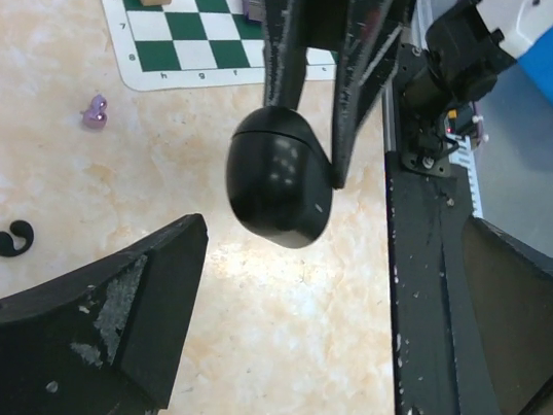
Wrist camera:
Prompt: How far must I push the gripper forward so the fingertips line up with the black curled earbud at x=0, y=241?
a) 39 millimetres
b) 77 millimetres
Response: b

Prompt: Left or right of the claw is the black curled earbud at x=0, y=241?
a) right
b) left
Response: b

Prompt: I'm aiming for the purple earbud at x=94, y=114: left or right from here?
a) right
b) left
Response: b

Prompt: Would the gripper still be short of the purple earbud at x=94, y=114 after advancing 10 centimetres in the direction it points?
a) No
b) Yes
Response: b

